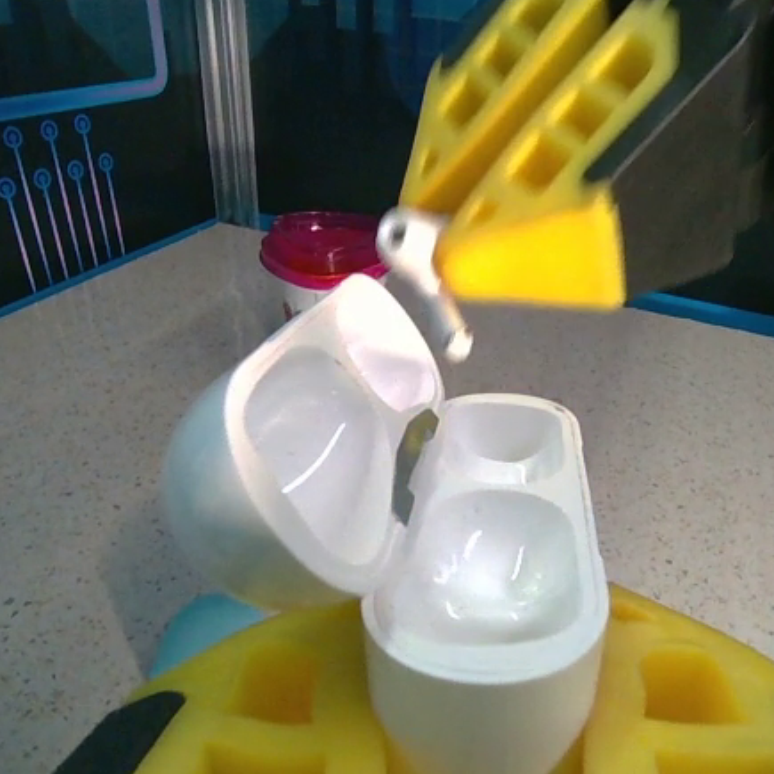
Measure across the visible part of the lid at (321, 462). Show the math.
True span ≈ 2.2 cm
Opposite edges: (240, 364), (397, 555)
Apparent span = √((397 - 240)² + (555 - 364)²) = 247 px
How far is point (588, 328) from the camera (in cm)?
63.3
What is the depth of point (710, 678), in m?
0.067
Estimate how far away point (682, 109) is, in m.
0.117
